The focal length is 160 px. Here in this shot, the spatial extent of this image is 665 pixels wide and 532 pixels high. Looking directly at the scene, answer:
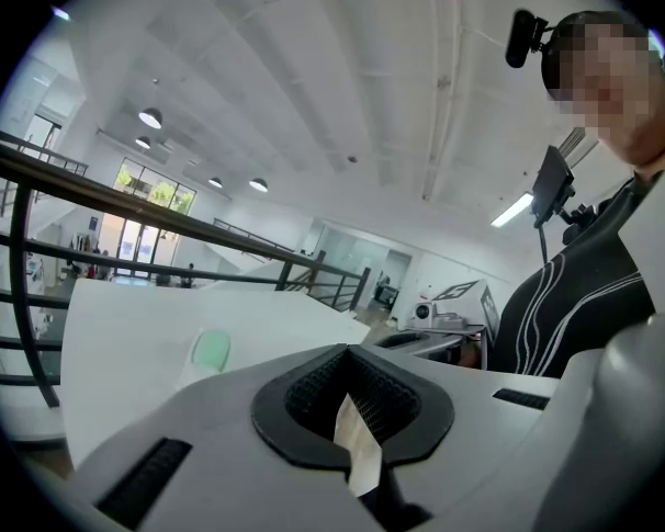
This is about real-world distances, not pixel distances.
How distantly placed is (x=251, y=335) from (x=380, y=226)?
4201 millimetres

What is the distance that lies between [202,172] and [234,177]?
1.387 metres

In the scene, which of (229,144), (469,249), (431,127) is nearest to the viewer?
(431,127)

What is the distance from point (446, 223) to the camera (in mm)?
3560

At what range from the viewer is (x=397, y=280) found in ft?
19.478

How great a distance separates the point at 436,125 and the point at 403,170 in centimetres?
166.3

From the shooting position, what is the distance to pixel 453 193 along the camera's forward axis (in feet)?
10.128

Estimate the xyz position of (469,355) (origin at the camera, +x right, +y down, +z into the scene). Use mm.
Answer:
(145, 98, 132)

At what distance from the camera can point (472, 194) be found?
2739 mm

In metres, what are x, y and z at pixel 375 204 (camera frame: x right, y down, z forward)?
(1.186, -1.705, 4.310)

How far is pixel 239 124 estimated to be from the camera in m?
3.246

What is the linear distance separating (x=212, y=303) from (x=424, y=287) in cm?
400.0

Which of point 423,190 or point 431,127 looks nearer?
point 431,127

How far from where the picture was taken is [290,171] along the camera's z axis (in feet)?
17.473

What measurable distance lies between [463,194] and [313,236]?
4.961 meters

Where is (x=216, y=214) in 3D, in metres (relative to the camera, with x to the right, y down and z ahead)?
(-5.022, -2.205, 6.238)

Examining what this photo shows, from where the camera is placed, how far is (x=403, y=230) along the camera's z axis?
3.961 meters

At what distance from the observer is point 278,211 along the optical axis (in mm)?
5534

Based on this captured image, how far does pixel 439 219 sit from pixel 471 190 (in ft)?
3.589

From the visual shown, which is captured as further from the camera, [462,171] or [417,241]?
[417,241]

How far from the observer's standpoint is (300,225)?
5.146 meters

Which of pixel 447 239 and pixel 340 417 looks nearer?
pixel 340 417

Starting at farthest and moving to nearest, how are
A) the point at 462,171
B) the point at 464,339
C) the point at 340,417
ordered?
the point at 462,171
the point at 340,417
the point at 464,339
